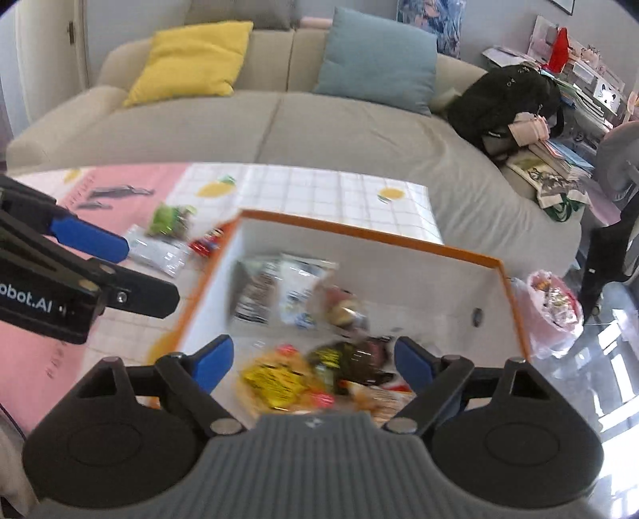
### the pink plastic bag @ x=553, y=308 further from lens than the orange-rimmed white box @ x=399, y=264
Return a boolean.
True

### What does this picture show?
A robot gripper is held over an open box of small wrapped packets on a table, with a sofa and cushions behind it and a second black gripper at the left.

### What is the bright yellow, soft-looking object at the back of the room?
A cushion

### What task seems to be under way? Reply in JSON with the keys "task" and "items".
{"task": "sorting packets into or out of a box", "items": "small wrapped packets"}

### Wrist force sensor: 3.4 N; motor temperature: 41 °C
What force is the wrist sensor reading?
The wrist force sensor reads 3.4 N.

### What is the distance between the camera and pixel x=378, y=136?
71.5cm

